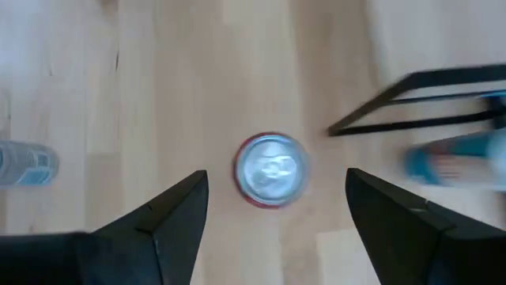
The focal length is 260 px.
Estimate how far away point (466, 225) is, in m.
0.061
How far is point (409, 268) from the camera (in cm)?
6.8
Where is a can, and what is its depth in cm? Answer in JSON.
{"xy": [271, 169], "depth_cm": 20.7}
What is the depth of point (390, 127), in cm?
33.7
